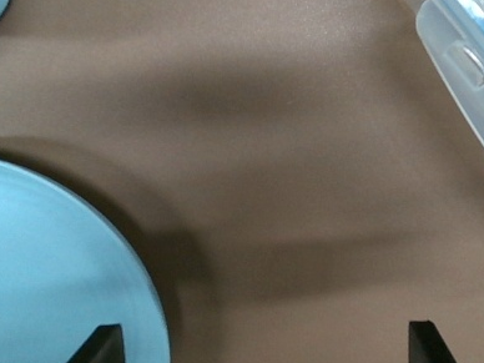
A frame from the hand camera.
<question>How much reach is still needed along the approach axis to get level with the blue plate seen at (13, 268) (centimetres)?</question>
<answer>8.2 centimetres.</answer>
<question>To center the gripper on the blue plate, go left or right?</question>
<answer>Left.</answer>
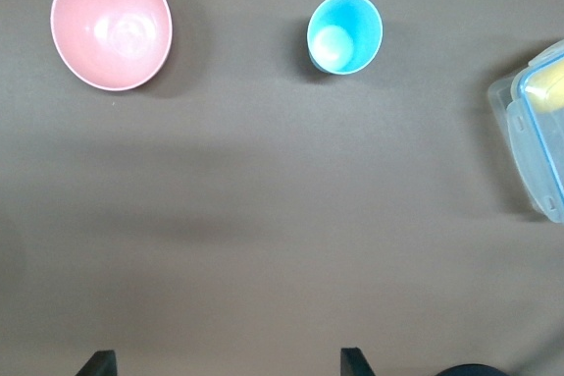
<question>How much reach is still needed along the approach axis to get level with the small blue cup (centimetres)?</question>
<answer>31.8 centimetres.</answer>
<question>To center the gripper on the small blue cup, go left or right?</question>
<answer>Right.</answer>
